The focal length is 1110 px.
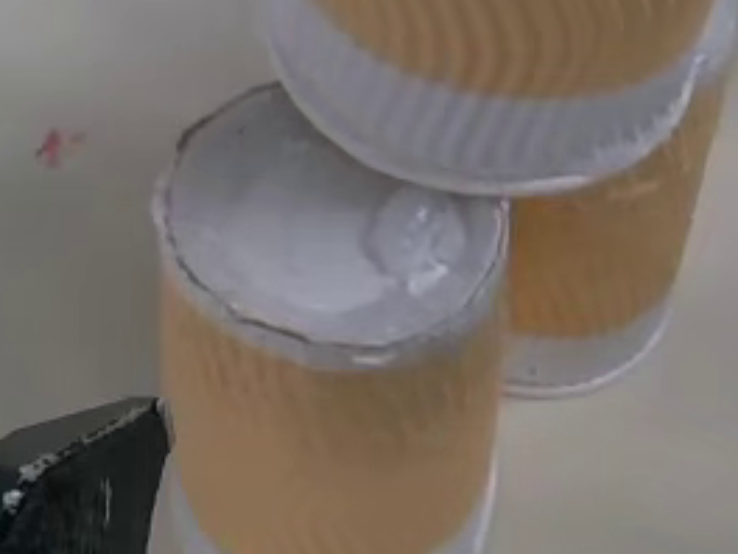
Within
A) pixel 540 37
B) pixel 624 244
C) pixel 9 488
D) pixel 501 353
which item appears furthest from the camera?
pixel 624 244

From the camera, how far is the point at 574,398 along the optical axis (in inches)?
9.65

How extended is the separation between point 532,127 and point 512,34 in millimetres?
15

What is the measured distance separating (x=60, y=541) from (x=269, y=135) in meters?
0.098

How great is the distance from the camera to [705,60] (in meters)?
0.195

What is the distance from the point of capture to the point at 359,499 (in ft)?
0.574

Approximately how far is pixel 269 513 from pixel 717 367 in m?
0.124

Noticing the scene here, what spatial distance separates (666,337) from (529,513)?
5.9 cm

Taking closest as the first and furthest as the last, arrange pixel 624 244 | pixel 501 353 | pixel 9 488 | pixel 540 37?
pixel 9 488
pixel 540 37
pixel 501 353
pixel 624 244

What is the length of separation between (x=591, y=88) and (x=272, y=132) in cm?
4.7

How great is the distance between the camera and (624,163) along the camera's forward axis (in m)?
0.164

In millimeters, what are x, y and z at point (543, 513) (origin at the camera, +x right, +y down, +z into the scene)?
(37, 49, 228)

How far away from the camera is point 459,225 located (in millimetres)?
162

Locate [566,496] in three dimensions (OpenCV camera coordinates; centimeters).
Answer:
(4.2, 4.6, 23.0)

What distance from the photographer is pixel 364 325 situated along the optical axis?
0.154 meters

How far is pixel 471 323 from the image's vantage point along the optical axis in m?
0.159

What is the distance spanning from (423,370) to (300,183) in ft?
0.107

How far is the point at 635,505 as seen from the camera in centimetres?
23.1

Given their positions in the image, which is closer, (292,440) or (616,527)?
(292,440)

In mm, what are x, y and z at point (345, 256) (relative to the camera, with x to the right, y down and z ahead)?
(-3, -3, 158)

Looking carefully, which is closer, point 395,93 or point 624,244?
point 395,93

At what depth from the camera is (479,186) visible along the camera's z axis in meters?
0.159

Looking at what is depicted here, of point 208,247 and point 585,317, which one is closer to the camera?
point 208,247
